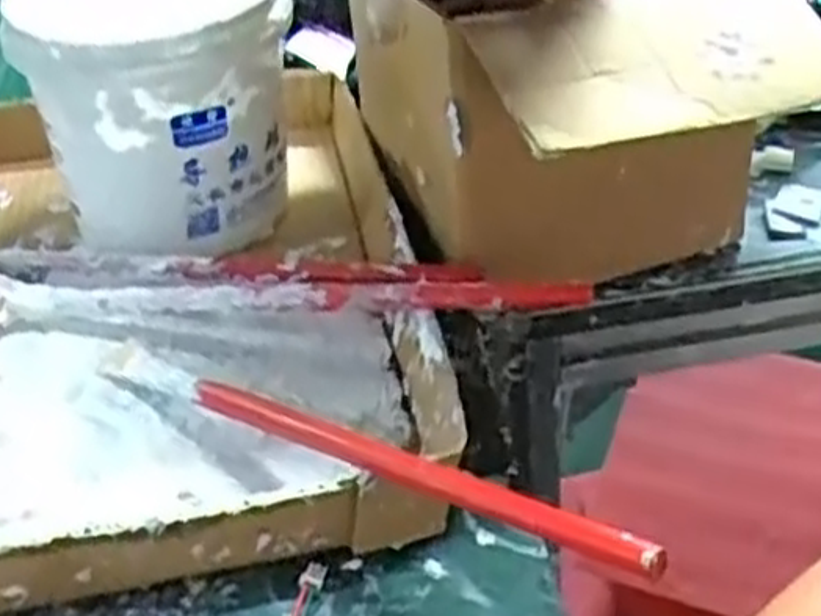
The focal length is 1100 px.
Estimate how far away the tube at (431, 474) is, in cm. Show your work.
Edges: (195, 384), (667, 566)
Physical span ≈ 16.3 cm
Apparent span = √((667 − 195)² + (566 − 384)²) = 506 px
Depth = focal length × physical span / apparent span = 1100 × 16.3 / 506 = 35.4 cm
